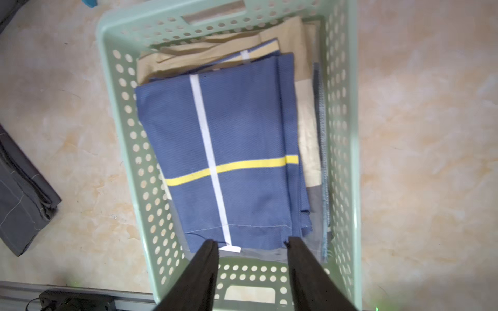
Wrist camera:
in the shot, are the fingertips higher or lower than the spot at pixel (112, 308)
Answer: Higher.
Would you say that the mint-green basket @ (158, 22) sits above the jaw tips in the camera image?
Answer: Yes.
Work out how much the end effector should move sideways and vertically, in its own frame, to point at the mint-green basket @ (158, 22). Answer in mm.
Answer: Left by 96 millimetres and up by 122 millimetres.
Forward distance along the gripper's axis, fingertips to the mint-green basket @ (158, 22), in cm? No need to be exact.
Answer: Roughly 16 centimetres.
